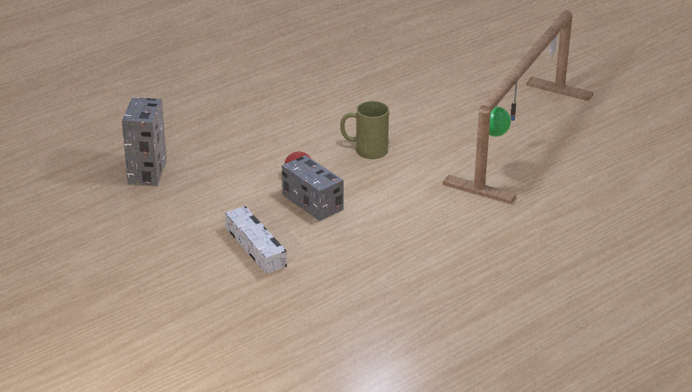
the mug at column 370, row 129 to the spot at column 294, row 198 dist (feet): 0.8
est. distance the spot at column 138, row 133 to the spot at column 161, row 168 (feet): 0.4
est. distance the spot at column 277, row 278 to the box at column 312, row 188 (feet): 0.8
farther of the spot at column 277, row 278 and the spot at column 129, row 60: spot at column 129, row 60
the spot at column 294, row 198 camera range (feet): 10.2
